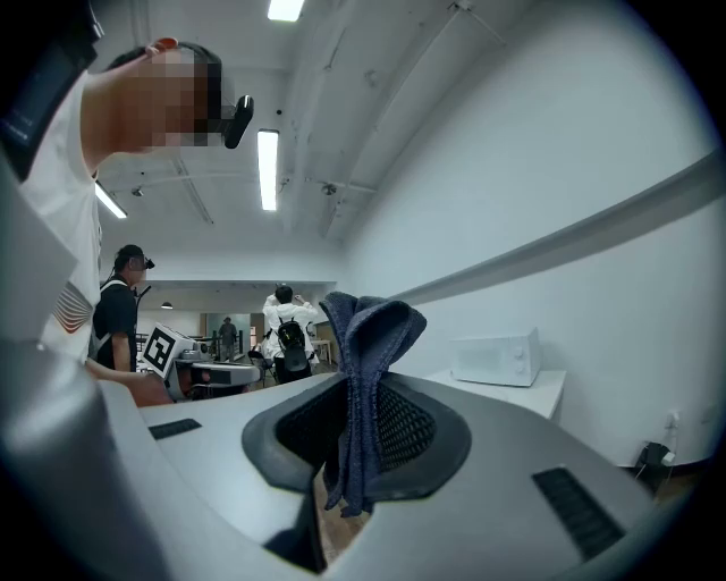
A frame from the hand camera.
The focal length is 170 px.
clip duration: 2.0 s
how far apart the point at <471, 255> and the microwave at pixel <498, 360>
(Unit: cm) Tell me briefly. It's about 73 cm.
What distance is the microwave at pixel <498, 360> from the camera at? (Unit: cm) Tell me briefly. The microwave at pixel <498, 360> sits about 70 cm away.
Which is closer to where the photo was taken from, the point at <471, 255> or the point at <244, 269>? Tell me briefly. The nearer one is the point at <471, 255>.
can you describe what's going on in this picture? it's a fisheye view of a bright indoor workspace with white walls and long ceiling lights. a gripper is holding something dark blue up close, and a person in a white shirt with a head-mounted device is leaning in on the left. a few other people are standing further back in the room.
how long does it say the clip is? the clip is 2.0 s long.
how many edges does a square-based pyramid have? a square-based pyramid has eight edges.
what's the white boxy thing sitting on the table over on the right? a microwave
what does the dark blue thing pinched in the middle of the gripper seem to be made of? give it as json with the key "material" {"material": "fabric"}
